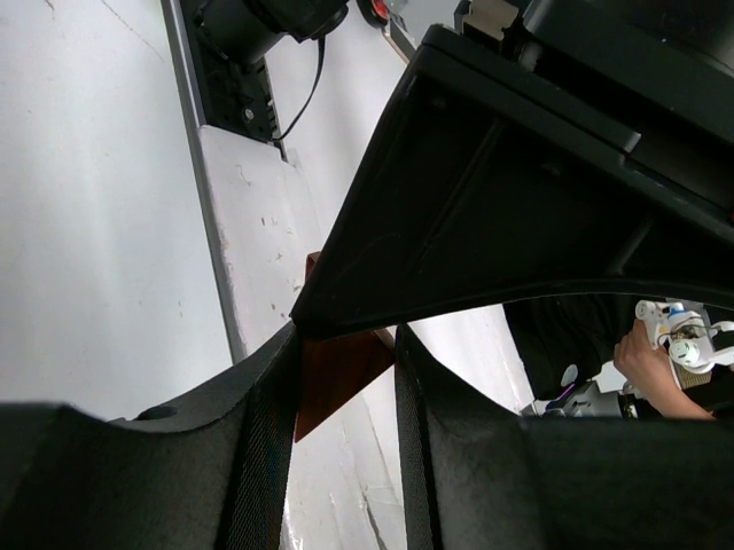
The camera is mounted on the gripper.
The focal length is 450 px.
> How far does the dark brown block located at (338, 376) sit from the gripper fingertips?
0.018 metres
